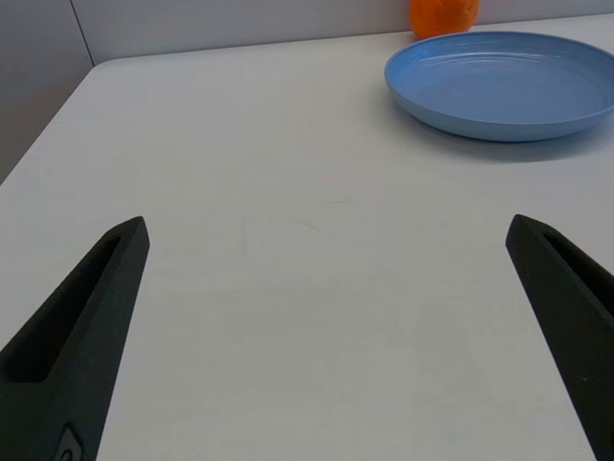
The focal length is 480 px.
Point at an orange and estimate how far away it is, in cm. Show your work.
Location: (444, 4)
Edge pixels: (409, 8), (479, 8)
Apparent size = 479 - 409 = 70 px
Real size ≈ 7.3 cm
Distance from the camera = focal length · real size / apparent size = 480 · 7.3 / 70 = 50.1 cm
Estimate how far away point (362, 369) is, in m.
0.231
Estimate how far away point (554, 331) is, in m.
0.102
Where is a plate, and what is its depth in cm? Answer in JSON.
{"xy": [510, 82], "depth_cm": 44.0}
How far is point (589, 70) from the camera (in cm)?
42.8
